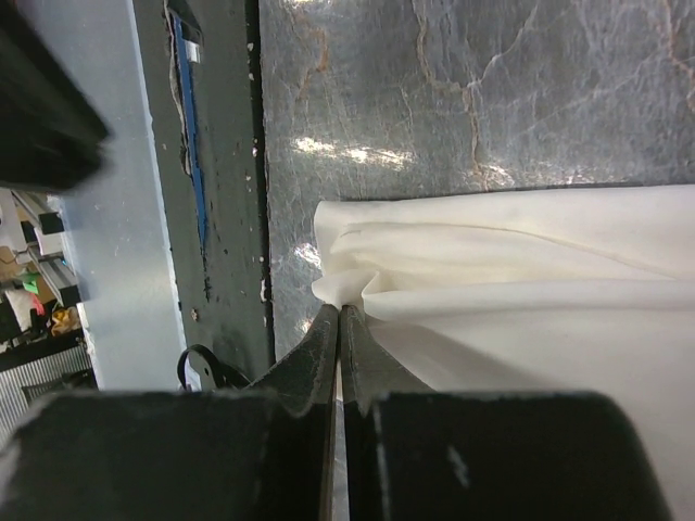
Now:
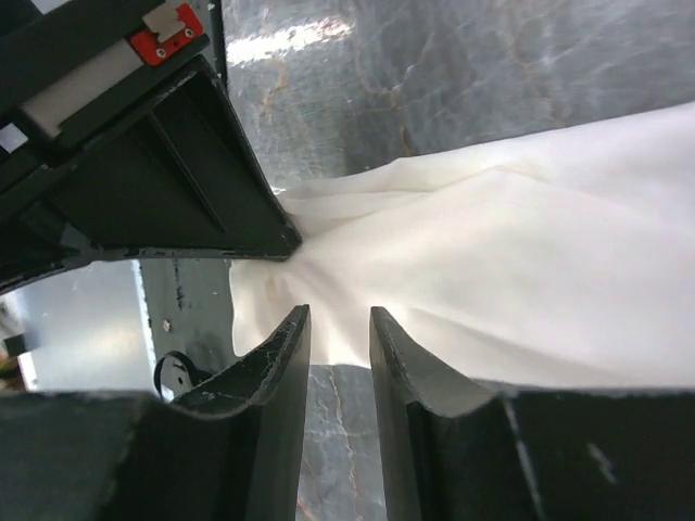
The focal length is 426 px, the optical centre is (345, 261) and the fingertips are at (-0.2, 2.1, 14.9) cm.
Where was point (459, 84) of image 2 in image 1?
[568, 89]
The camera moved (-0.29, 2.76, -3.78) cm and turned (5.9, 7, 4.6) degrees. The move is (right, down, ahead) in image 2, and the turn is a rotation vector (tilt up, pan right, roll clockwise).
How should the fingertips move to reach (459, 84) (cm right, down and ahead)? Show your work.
Match in image 1: (568, 89)
Lens distortion: small
With the camera's turn undone = (568, 89) rotated by (-5.9, -7, -4.6) degrees = (488, 132)
Shift in y = 132 - 84 = 48 px
Pixels from centre = 132 - 261 = -129 px
Depth = (focal length * move down - pixels from centre * move ahead) / shift = (426 * 2.76 - (-129) * (-3.78)) / 48 = (1175.76 - 487.62) / 48 = 688.14 / 48 = 14.3 cm
Right of the camera = (x - centre x) * depth / focal length = (459 - 345) * 14.3 / 426 = 3.8 cm
Down from the camera = (y - centre y) * depth / focal length = (84 - 261) * 14.3 / 426 = -5.9 cm
Offset = (right, down, depth) - fingertips = (3.8, -5.9, 14.3) - (-0.2, 2.1, 14.9) = (4.0, -8.0, -0.6) cm
Would the fingertips close on that exact spot? no
